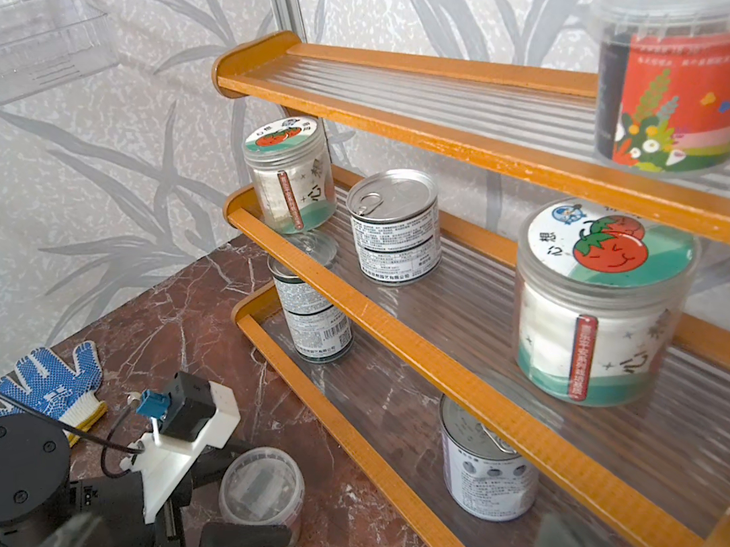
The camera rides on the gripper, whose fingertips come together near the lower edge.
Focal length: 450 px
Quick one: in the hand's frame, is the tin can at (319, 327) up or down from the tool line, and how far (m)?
Move 0.178m down.

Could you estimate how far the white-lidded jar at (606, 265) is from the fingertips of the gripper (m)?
Roughly 0.204m.

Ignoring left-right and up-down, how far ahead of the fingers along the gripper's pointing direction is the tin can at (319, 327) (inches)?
That'd be 13.9in.

